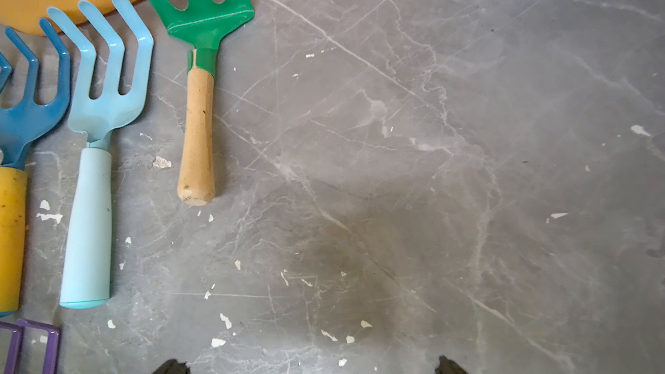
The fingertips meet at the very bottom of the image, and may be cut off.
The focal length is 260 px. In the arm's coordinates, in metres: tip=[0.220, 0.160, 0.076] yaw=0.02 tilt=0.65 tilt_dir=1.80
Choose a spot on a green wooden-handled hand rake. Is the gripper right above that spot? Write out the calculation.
Green wooden-handled hand rake: pixel (200, 25)
Spot straight below the gripper: (321, 329)
Gap right in the picture ≈ -0.094 m
Gap up in the picture ≈ 0.213 m
Picture right, in the arm's axes = (cos(yaw), sin(yaw)) = (cos(0.02), sin(0.02)) = (1.000, 0.020)
Picture up, in the arm's axes = (-sin(yaw), cos(yaw)) = (-0.020, 1.000)
Move = gap right × picture right + gap up × picture up = -0.094 × (1.000, 0.020) + 0.213 × (-0.020, 1.000) = (-0.098, 0.211) m
New position = tip + move = (0.220, 0.160) + (-0.098, 0.211) = (0.122, 0.371) m
Length of the move = √((-0.098)² + 0.211²) = 0.233 m
Lined up (within 0.02 m)? 0.233 ≥ 0.02, so no
